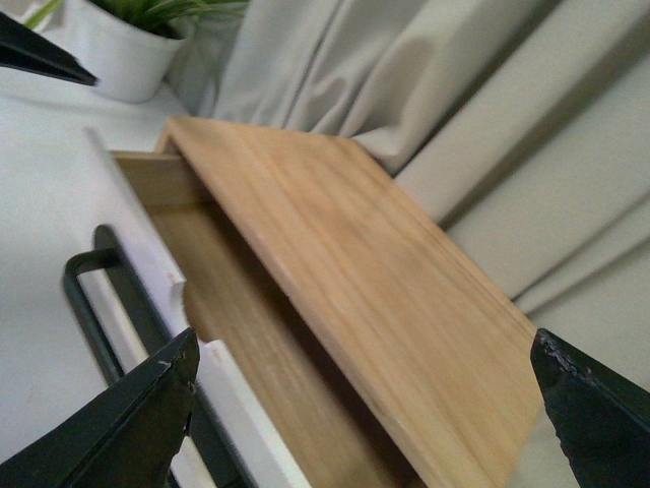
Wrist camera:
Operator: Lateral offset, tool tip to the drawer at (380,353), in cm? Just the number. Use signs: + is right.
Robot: 2.6
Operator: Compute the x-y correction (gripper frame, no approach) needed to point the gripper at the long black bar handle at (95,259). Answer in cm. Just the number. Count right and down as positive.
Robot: (-14.9, 6.0)
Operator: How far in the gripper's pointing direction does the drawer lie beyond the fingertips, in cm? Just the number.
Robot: 11.2
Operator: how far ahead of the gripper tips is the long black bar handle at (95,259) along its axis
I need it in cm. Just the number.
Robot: 13.4
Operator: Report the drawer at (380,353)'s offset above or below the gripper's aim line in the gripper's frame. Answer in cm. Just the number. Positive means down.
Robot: 11.4
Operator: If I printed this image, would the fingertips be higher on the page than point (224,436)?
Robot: yes
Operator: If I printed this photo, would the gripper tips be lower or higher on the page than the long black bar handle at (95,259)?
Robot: lower
